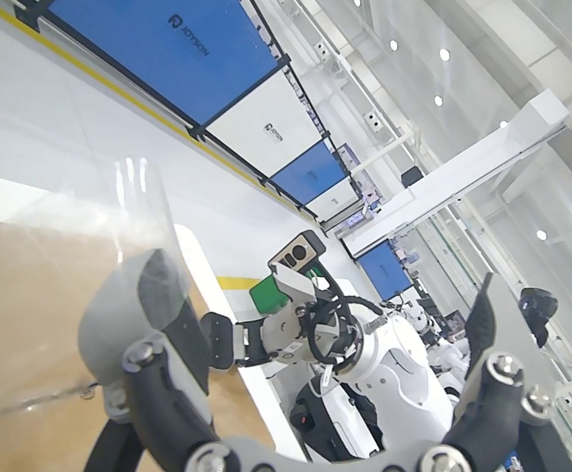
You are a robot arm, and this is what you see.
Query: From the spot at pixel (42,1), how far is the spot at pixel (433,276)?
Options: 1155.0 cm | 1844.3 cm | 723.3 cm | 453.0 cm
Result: 723.3 cm
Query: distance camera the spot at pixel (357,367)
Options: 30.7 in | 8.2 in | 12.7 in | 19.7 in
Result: 12.7 in
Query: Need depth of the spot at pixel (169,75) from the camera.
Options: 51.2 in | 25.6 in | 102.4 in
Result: 102.4 in
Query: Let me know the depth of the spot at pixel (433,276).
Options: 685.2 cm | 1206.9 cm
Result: 685.2 cm
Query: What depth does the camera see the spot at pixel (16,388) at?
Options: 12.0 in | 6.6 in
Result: 6.6 in
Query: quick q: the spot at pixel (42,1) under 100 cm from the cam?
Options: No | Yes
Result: No
